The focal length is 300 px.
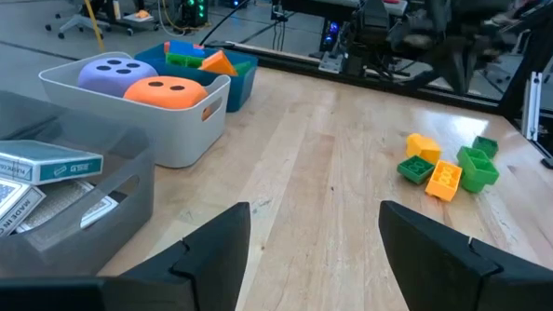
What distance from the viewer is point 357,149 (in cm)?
46.8

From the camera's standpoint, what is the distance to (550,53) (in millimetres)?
566

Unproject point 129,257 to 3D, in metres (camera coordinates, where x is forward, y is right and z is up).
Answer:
(0.268, -0.130, -0.090)

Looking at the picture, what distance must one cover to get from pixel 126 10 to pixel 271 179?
11.656 ft

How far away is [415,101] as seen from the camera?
677mm

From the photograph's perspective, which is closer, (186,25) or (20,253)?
(20,253)

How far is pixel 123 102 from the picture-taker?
0.330m

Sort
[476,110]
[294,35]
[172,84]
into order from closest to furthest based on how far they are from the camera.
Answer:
1. [172,84]
2. [476,110]
3. [294,35]

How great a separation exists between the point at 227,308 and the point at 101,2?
138.58 inches

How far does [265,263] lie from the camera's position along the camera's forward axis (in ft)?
0.917

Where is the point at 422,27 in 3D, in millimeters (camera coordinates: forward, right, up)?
(422, 208, 182)

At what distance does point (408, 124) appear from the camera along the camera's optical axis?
0.567m

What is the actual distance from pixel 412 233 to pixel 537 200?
46.8 cm

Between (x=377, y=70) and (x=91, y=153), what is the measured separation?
0.632 m

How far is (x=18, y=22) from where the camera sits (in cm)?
275.5

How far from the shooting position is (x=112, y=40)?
2656 millimetres

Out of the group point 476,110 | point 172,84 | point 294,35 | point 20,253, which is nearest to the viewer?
point 20,253

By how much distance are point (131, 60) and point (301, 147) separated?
26.7 cm

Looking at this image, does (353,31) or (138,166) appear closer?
(138,166)

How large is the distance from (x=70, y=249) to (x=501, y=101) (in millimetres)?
797

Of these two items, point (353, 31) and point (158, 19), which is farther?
point (158, 19)

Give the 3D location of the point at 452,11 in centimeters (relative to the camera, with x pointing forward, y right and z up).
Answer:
(41.5, 24.8, 20.2)

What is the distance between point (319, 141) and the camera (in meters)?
0.475
